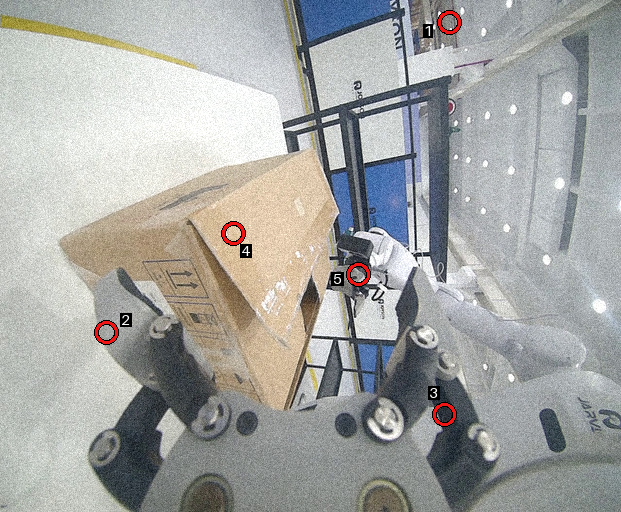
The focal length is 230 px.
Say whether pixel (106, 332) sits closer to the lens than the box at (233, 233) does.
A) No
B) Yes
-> B
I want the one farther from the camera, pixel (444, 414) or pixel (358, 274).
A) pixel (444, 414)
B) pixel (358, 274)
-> B
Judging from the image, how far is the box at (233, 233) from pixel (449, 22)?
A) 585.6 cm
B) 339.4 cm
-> A
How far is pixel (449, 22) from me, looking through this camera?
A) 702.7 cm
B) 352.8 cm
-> B
